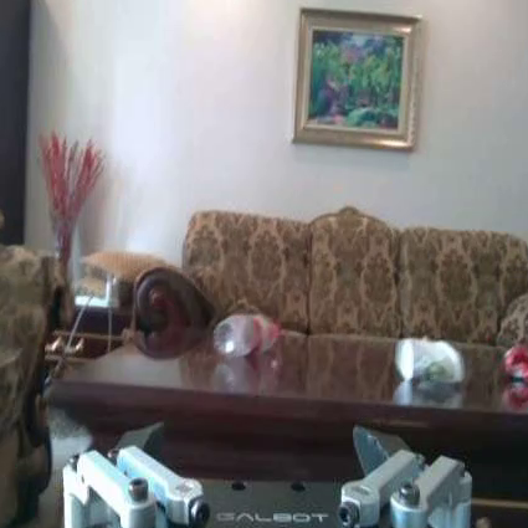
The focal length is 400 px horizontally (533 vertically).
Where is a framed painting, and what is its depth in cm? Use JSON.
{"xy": [355, 80], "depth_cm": 268.4}
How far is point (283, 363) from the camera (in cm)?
77.2
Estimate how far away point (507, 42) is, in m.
2.65
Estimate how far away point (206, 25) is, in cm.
270.4
